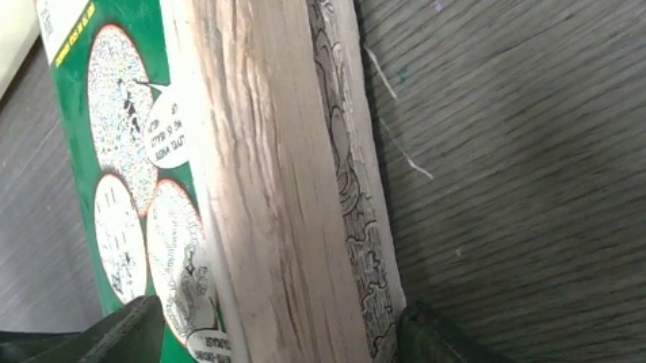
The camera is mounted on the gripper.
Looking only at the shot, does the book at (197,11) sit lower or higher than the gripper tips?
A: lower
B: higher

B: higher

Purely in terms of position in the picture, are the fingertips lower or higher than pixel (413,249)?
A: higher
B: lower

B: lower

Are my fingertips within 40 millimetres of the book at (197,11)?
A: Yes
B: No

B: No

